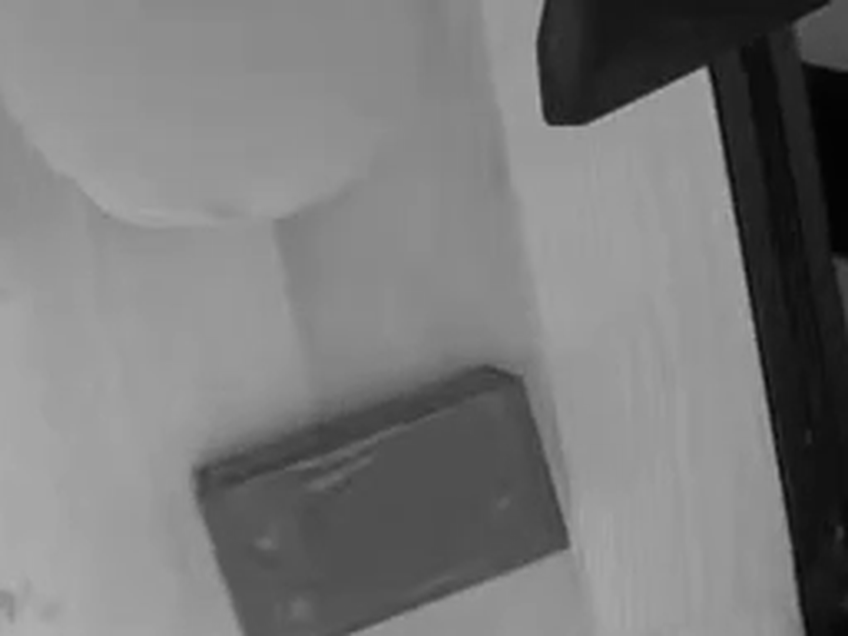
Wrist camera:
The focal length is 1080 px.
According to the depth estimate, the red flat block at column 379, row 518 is 7 inches from the camera.
